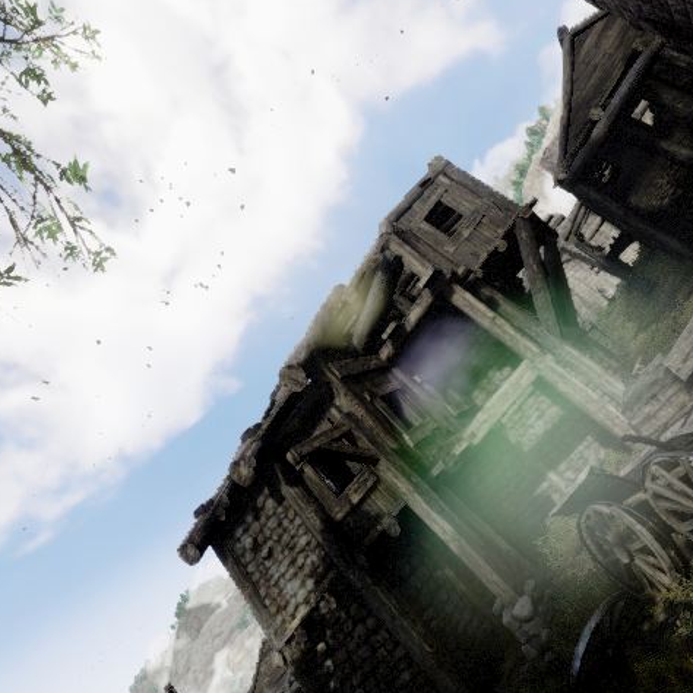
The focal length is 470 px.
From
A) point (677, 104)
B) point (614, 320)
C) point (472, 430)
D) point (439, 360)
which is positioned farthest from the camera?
point (614, 320)

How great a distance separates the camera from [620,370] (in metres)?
12.6

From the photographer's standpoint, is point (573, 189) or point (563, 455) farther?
point (573, 189)

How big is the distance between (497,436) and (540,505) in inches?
78.1

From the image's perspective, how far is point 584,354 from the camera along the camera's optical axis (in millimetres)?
10925

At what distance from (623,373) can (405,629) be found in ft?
29.6

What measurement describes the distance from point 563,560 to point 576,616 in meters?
3.18

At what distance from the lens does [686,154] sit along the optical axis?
15.2m

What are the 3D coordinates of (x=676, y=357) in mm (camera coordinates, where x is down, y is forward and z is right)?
(129, 4941, 3716)

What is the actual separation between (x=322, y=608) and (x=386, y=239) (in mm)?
7970

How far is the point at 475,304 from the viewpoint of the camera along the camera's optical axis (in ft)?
32.8

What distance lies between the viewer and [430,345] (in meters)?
13.0

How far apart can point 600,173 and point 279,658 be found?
26.7m

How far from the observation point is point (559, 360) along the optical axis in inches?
438

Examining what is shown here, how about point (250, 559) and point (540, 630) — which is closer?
point (540, 630)

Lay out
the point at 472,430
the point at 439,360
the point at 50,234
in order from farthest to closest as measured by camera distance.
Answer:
the point at 439,360
the point at 472,430
the point at 50,234

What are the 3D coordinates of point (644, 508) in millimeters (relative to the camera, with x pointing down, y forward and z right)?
(1843, 5080, 3400)

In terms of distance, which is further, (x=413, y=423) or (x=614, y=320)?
(x=614, y=320)

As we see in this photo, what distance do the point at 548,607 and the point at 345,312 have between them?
32.1ft

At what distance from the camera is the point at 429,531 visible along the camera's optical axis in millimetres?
14925

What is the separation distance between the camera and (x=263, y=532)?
10278 millimetres

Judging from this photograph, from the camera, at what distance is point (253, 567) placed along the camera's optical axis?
1045 centimetres

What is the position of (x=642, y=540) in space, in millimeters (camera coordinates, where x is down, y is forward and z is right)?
(1973, 4545, 3021)
